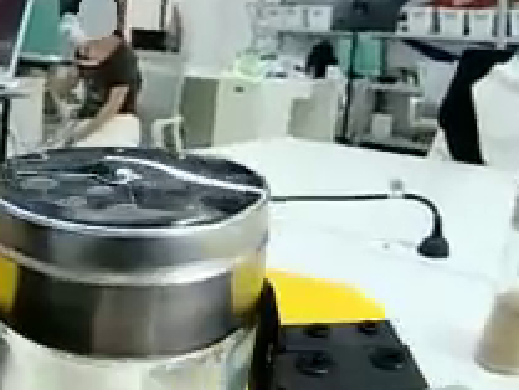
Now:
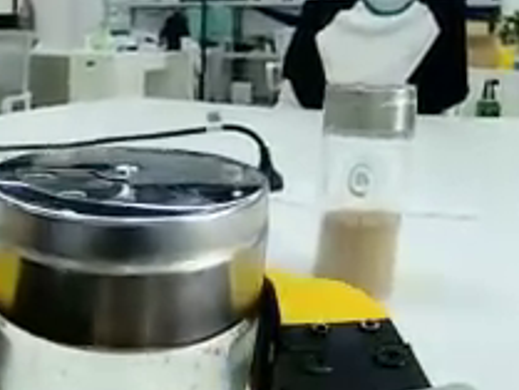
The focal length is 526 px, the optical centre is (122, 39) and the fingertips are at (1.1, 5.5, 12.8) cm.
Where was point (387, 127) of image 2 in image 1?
out of view
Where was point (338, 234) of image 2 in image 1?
[505, 316]
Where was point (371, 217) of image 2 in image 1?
out of view
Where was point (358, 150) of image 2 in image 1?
out of view
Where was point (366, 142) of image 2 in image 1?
out of view
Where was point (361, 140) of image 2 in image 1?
out of view
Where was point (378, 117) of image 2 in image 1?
out of view
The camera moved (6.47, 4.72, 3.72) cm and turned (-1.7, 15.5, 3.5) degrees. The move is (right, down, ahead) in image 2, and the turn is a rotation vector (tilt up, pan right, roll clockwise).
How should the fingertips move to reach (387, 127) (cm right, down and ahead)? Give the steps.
In image 1: out of view, so can't triangulate
Depth ≈ 24.2 cm
Right of the camera ≈ 13.6 cm
Down from the camera ≈ 4.5 cm
Offset = (right, down, depth) − fingertips = (13.6, 4.5, 24.2) − (1.1, 5.5, 12.8) = (12.5, -1.0, 11.4) cm
Between the fingers? no
